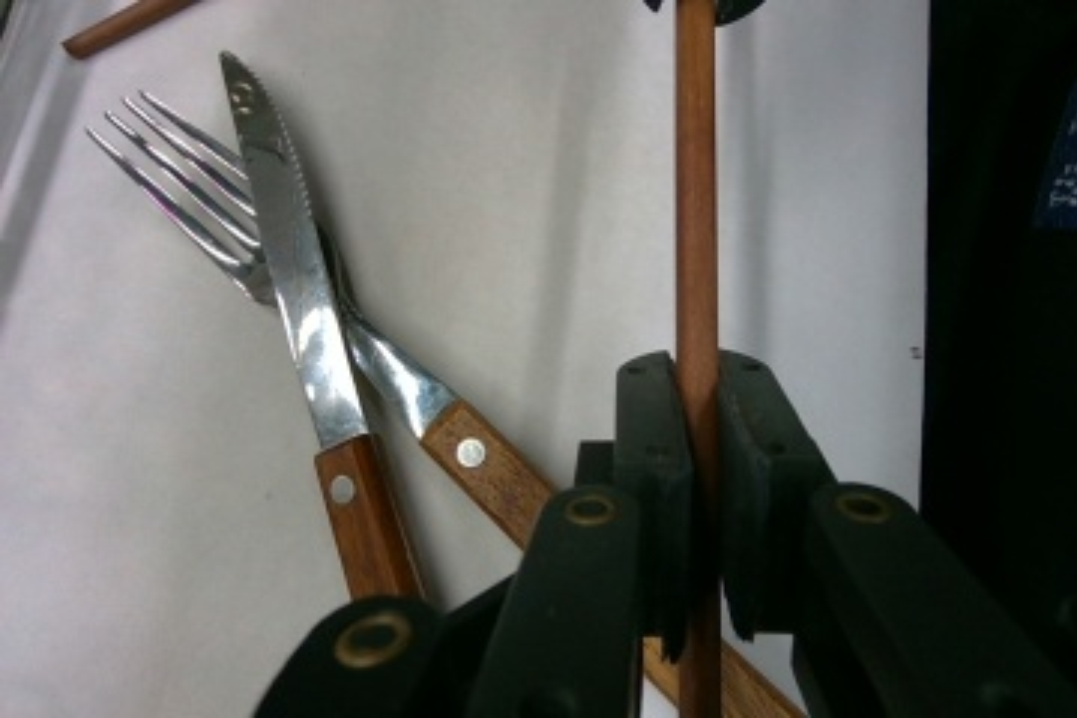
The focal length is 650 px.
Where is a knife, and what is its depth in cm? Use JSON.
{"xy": [375, 560], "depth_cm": 12.9}
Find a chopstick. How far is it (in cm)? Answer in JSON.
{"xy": [82, 40], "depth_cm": 17.0}
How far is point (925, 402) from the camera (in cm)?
14.8
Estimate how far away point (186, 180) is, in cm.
16.0
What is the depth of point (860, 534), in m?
0.07
